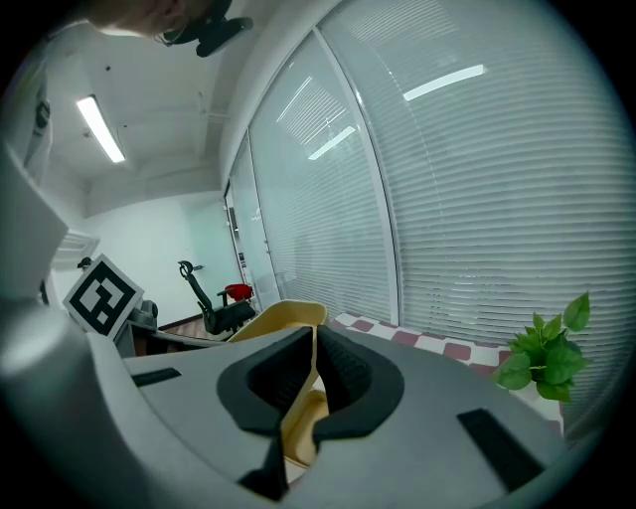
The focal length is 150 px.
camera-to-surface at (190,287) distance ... 2.2 meters
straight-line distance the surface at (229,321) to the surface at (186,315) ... 1.7 meters
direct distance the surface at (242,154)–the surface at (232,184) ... 0.7 meters
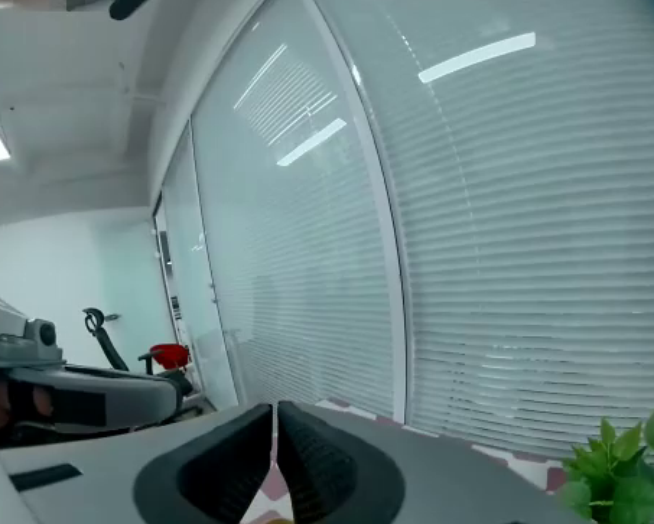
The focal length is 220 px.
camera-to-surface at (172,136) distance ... 1.4 meters
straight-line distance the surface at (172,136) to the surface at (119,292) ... 2.0 meters
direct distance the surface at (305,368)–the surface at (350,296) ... 0.4 meters
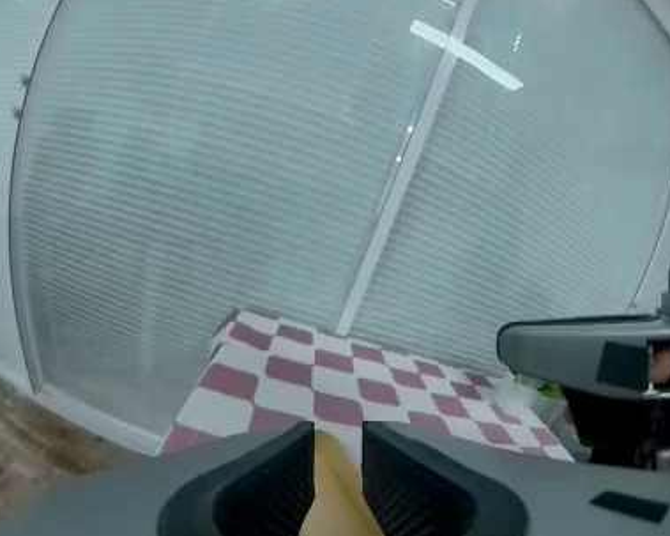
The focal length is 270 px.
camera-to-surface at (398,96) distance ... 0.5 meters
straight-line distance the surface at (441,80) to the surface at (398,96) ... 0.1 meters
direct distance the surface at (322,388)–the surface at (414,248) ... 0.4 meters
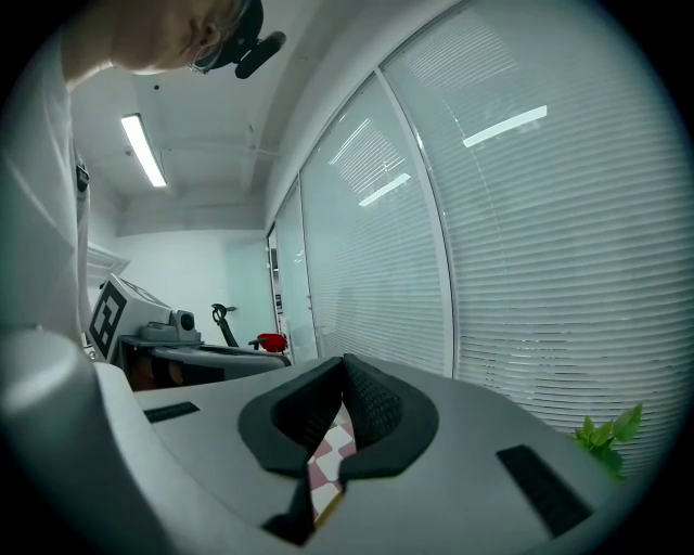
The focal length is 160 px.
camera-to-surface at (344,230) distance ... 0.9 meters
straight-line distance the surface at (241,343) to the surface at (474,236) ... 3.3 meters
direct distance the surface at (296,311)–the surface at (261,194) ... 2.6 meters
